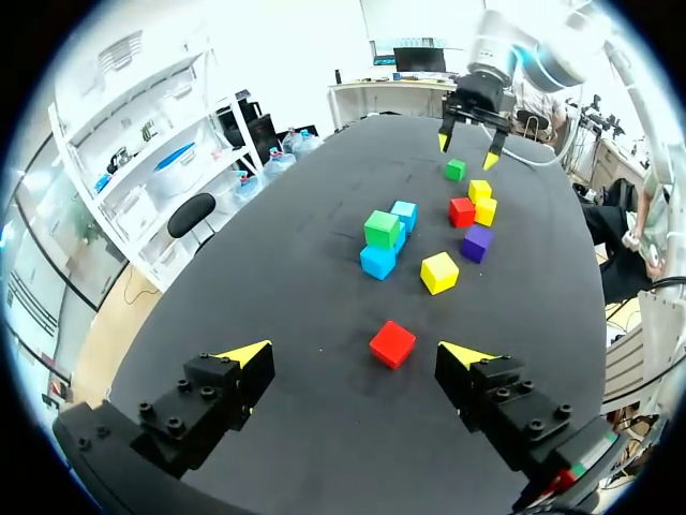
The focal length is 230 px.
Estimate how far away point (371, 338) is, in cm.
22.1
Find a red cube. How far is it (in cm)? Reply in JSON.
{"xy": [391, 346], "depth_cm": 18.4}
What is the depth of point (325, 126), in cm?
267.3
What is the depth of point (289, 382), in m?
0.202
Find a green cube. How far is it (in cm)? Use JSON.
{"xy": [382, 225], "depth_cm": 23.7}
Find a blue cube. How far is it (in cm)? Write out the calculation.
Pixel: (377, 260)
Edge pixels: (377, 248), (377, 278)
Size in the image = 278 - 248 = 30 px
Actual size ≈ 3.5 cm
Depth = focal length * actual size / size in the image = 230 * 3.5 / 30 = 26.8 cm
